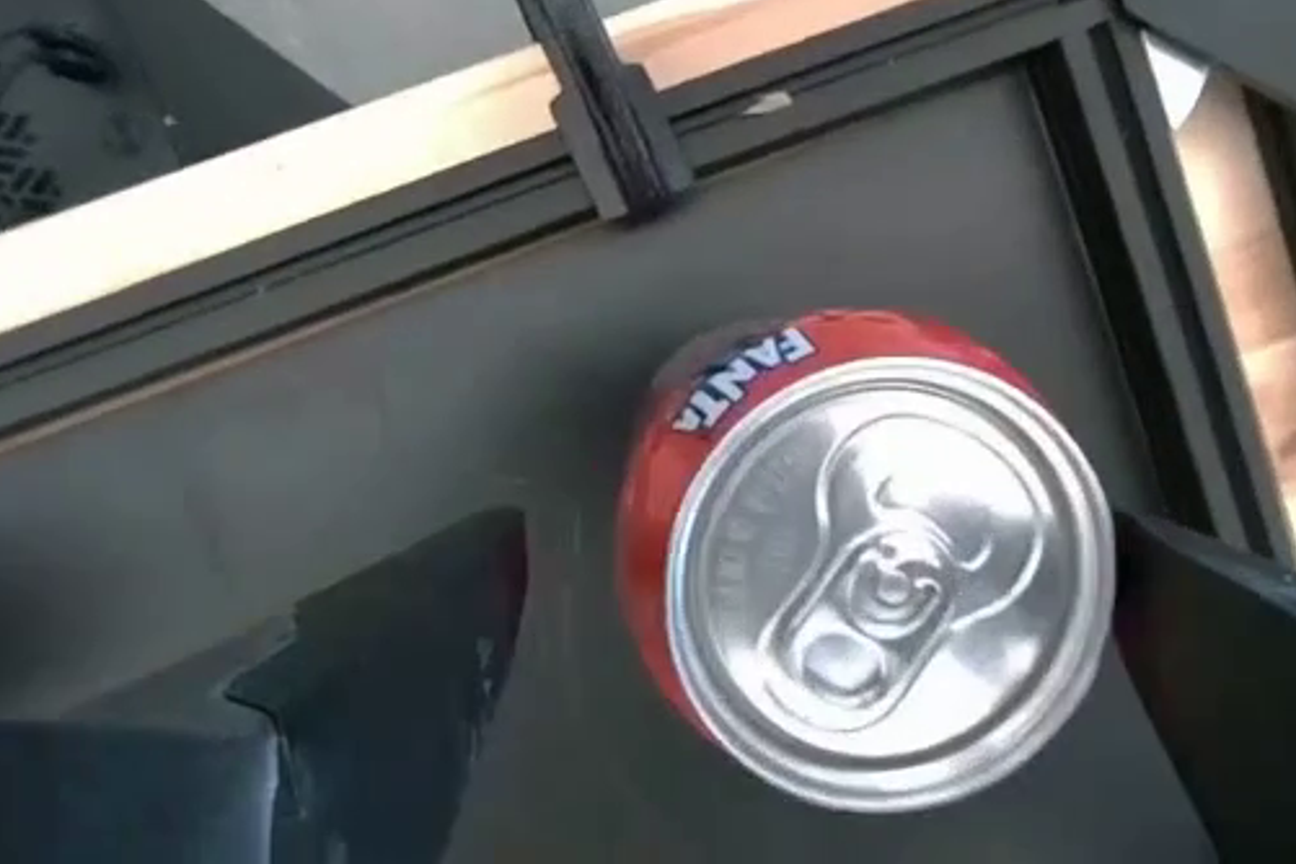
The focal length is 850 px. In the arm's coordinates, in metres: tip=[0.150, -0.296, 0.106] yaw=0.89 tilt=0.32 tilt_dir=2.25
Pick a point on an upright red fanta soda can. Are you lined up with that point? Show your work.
Upright red fanta soda can: at (865, 554)
Spot straight below the gripper: (818, 541)
Offset right in the picture ≈ 0.003 m
Offset up in the picture ≈ 0.001 m
Picture right, in the arm's axes = (cos(yaw), sin(yaw)) = (cos(0.89), sin(0.89)) = (0.629, 0.777)
Picture up, in the arm's axes = (-sin(yaw), cos(yaw)) = (-0.777, 0.629)
Move = offset right · picture right + offset up · picture up = 0.003 · (0.629, 0.777) + 0.001 · (-0.777, 0.629) = (0.001, 0.003) m
Goal = tip + move = (0.150, -0.296) + (0.001, 0.003) = (0.151, -0.293) m
Length of the move = √(0.001² + 0.003²) = 0.003 m
Lined up (within 0.02 m)? 0.003 < 0.02, so yes
